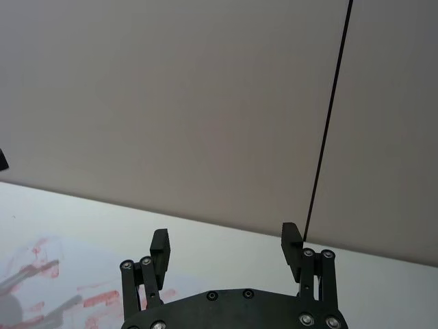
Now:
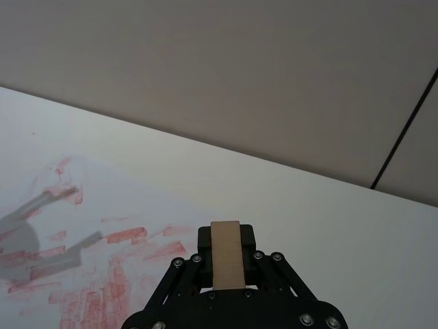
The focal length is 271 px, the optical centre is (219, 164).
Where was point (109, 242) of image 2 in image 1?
[85, 306]
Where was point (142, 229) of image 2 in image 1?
[115, 291]
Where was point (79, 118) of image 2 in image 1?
[53, 203]
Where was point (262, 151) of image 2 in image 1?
[213, 219]
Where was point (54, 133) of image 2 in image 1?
[30, 217]
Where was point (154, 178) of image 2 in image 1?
[123, 248]
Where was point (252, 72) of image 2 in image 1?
[198, 159]
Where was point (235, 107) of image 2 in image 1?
[188, 185]
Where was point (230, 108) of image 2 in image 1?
[184, 186]
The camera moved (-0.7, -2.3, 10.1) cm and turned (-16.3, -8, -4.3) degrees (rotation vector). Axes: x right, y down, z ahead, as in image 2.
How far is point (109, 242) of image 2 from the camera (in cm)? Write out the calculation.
Same point in image 1: (85, 306)
Lens distortion: small
Corrected for the turn = (85, 306) rotated by (16.3, 8, 4.3) degrees = (133, 206)
Shift in y = 206 - 242 = -36 px
Pixels from centre = 206 - 164 = 42 px
Depth = (focal length * move down - pixels from centre * move ahead) / shift = (271 * (-2.3) - 42 * 10.1) / (-36) = (-623.3 - 424.2) / (-36) = -1047.5 / (-36) = 29.1 cm
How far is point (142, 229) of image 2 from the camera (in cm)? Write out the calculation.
Same point in image 1: (115, 291)
Lens distortion: small
Corrected for the turn = (115, 291) rotated by (16.3, 8, 4.3) degrees = (158, 197)
Shift in y = 197 - 229 = -32 px
Pixels from centre = 197 - 164 = 33 px
Depth = (focal length * move down - pixels from centre * move ahead) / shift = (271 * (-2.3) - 33 * 10.1) / (-32) = (-623.3 - 333.3) / (-32) = -956.6 / (-32) = 29.9 cm
